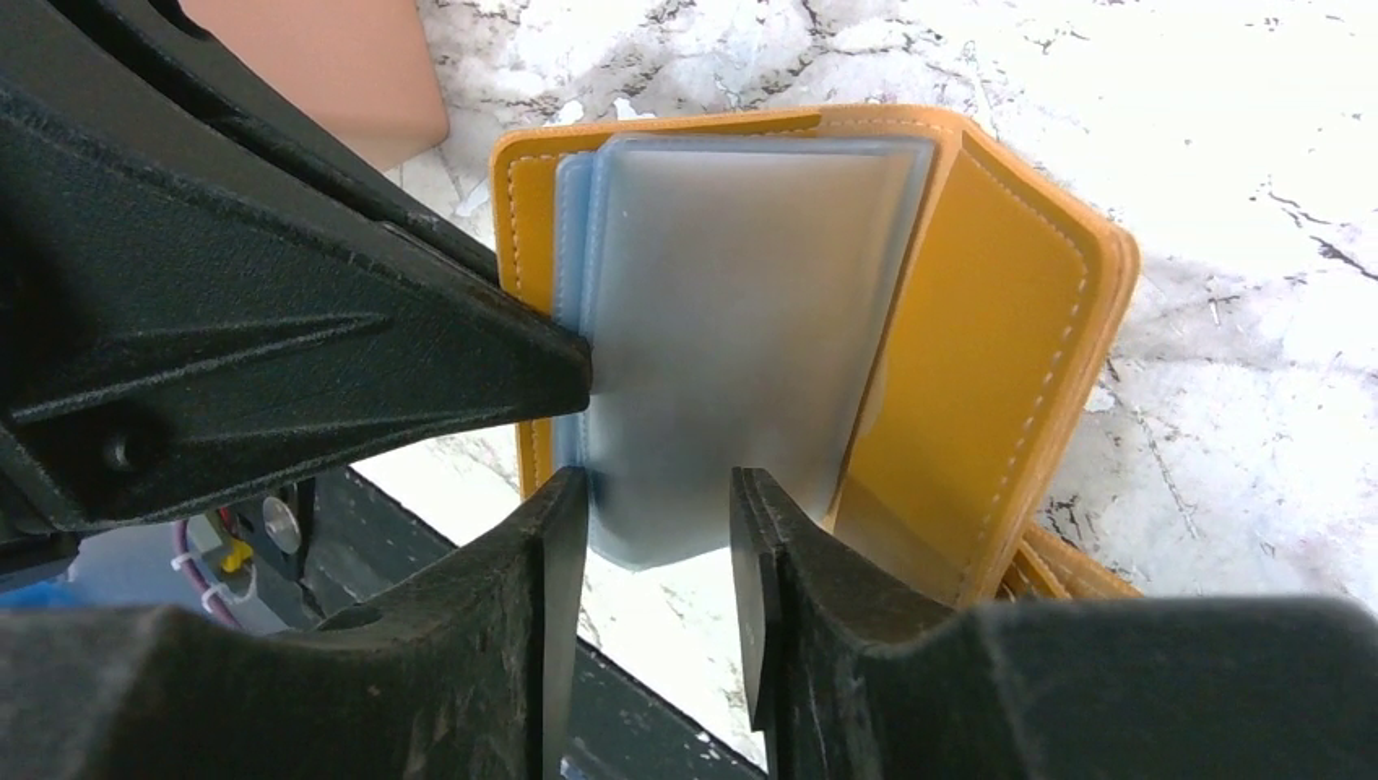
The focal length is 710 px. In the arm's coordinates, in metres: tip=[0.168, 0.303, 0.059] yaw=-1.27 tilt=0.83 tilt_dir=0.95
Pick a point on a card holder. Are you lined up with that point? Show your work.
Card holder: pixel (1021, 267)
Going straight down, the gripper lands at: (662, 481)
Gap right in the picture: about 0.067 m
Gap up in the picture: about 0.046 m
Picture right, in the arm's axes = (cos(yaw), sin(yaw)) = (cos(-1.27), sin(-1.27)) = (0.296, -0.955)
Picture up, in the arm's axes = (-sin(yaw), cos(yaw)) = (0.955, 0.296)
Move = gap right * picture right + gap up * picture up = 0.067 * (0.296, -0.955) + 0.046 * (0.955, 0.296) = (0.064, -0.050) m
Target = tip + move = (0.168, 0.303) + (0.064, -0.050) = (0.232, 0.253) m
Length of the move = sqrt(0.064^2 + (-0.050)^2) = 0.081 m
Lined up (within 0.02 m)? 0.081 >= 0.02, so no
